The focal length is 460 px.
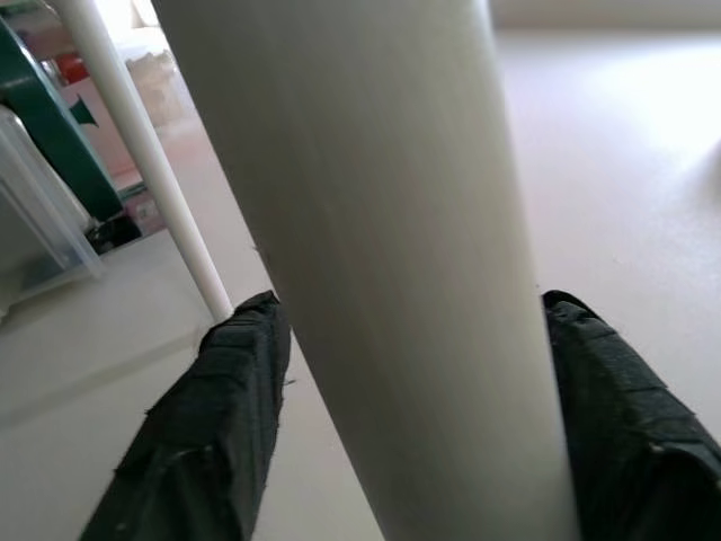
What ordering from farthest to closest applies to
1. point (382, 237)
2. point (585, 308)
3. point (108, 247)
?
point (108, 247), point (585, 308), point (382, 237)

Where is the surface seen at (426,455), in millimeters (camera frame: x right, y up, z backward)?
(9, -26, -64)

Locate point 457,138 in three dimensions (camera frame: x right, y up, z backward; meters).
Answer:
(0.012, 0.015, -0.055)

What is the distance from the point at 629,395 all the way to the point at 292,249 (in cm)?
5.0

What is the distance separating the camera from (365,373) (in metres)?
0.06

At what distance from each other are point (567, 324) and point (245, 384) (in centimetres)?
5.4

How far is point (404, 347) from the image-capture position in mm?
59

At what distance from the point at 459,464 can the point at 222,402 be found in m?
0.03

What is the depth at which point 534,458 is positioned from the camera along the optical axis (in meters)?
0.07

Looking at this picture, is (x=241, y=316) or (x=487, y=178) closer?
(x=487, y=178)

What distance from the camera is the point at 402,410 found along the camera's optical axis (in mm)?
62

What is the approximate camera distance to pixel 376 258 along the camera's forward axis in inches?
2.22

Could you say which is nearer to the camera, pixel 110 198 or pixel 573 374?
pixel 573 374

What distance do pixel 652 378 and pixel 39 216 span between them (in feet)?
2.30

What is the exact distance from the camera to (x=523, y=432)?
0.209 ft

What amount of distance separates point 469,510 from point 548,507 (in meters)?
0.01

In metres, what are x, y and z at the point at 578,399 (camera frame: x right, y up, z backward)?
(0.034, -0.021, -0.071)

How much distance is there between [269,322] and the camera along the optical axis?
85 millimetres

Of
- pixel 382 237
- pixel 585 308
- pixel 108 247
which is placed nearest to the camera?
pixel 382 237

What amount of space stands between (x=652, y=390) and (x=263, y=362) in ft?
0.19

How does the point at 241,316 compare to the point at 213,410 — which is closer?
the point at 213,410

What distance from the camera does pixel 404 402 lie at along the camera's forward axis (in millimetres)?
61

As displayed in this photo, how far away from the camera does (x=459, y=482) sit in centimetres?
6.4
